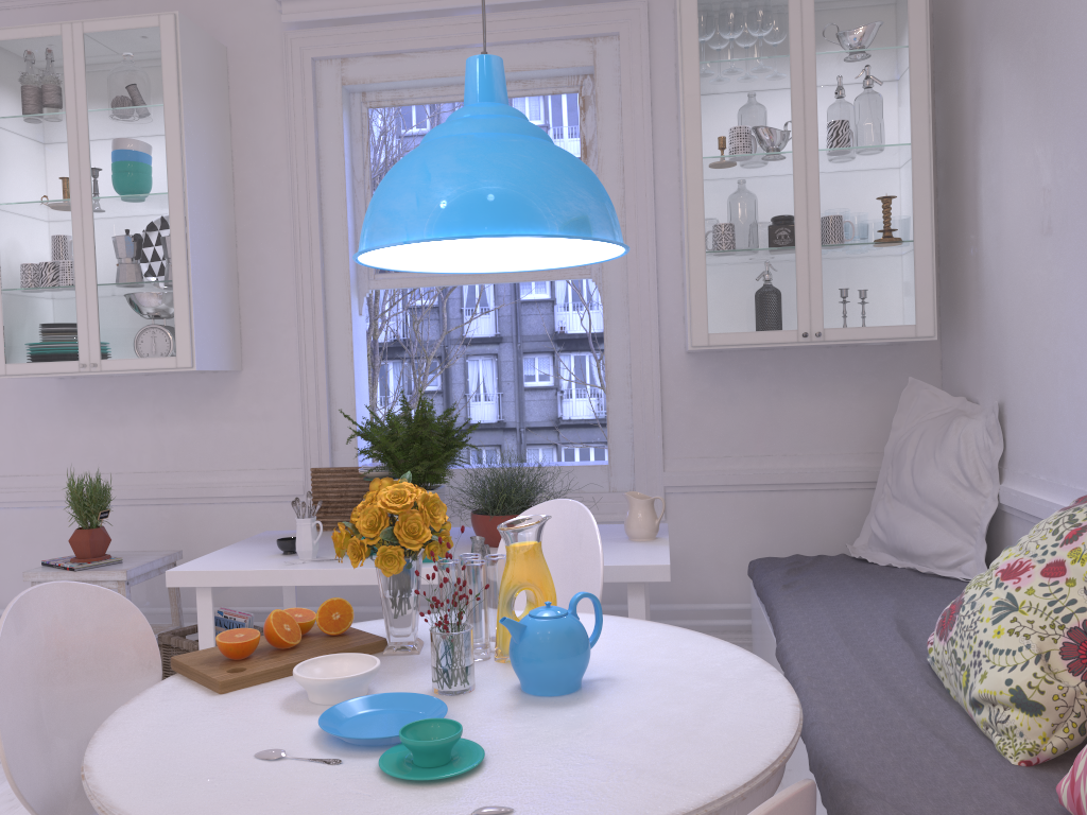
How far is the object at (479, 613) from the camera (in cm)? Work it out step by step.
Opposite edges: (478, 552), (478, 661)
Real span ≈ 21.1 cm
Span in pixels = 661 - 552 = 109 px
Focal length ≈ 940 px
Depth = focal length × real span / span in pixels = 940 × 21.1 / 109 = 182.0 cm
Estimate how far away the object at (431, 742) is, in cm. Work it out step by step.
Opposite edges: (399, 736), (461, 736)
Real span ≈ 8.5 cm
Span in pixels = 461 - 399 = 62 px
Depth = focal length × real span / span in pixels = 940 × 8.5 / 62 = 128.9 cm
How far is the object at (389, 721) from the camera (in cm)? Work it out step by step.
Opposite edges: (318, 723), (447, 713)
Real span ≈ 19.8 cm
Span in pixels = √((447 - 318)² + (723 - 713)²) = 129 px
Depth = focal length × real span / span in pixels = 940 × 19.8 / 129 = 144.3 cm
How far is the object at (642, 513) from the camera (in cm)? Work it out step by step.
Opposite edges: (637, 491), (637, 541)
Real span ≈ 16.4 cm
Span in pixels = 541 - 491 = 50 px
Depth = focal length × real span / span in pixels = 940 × 16.4 / 50 = 308.3 cm
